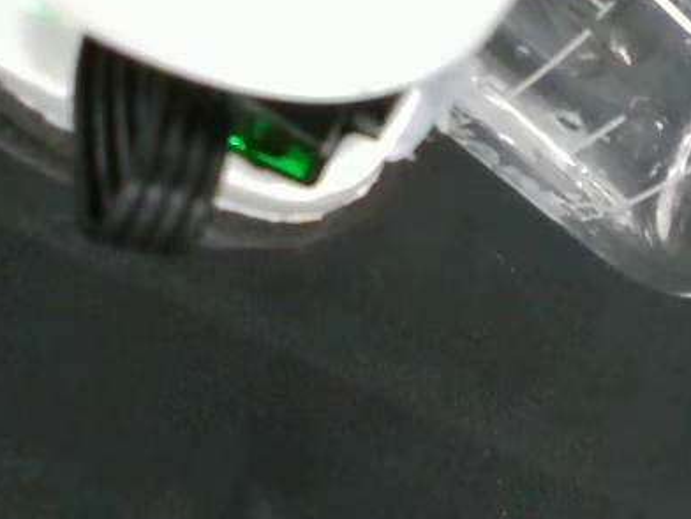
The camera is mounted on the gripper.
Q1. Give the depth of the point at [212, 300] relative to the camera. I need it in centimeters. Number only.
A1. 25

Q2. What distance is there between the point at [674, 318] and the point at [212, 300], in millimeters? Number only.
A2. 127

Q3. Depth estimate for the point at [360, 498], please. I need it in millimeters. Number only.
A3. 256

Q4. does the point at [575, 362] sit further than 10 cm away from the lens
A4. Yes.

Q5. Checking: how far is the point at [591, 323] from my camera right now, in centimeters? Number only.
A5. 28

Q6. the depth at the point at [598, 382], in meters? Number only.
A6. 0.28

